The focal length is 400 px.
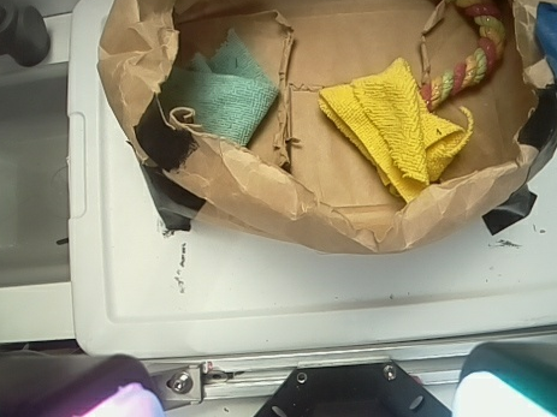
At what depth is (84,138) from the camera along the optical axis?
1.013ft

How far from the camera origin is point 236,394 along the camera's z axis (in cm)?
26.7

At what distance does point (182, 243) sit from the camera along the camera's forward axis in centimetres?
28.9

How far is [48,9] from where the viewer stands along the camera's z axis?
346 millimetres

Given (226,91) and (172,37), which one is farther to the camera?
(226,91)

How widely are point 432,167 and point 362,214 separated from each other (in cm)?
5.7

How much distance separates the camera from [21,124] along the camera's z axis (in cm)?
34.7

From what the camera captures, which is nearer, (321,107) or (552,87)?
(552,87)

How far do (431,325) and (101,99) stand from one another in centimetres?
29.8

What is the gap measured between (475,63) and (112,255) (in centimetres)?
29.6

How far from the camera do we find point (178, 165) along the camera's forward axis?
0.619 ft

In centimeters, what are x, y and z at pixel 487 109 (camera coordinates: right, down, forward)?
(15.5, -7.4, 29.0)

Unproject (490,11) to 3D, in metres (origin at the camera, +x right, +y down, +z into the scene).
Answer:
(0.151, -0.142, 0.277)

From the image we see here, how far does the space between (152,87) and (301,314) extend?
0.172 m

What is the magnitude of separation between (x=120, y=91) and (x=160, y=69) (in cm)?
2.3

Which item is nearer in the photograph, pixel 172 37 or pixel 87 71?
pixel 172 37

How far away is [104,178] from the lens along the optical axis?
302 mm

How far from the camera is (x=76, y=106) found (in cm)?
31.5

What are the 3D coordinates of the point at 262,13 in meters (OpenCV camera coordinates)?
(-0.012, -0.148, 0.309)

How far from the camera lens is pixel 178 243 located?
11.40 inches

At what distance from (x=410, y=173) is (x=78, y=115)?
251mm
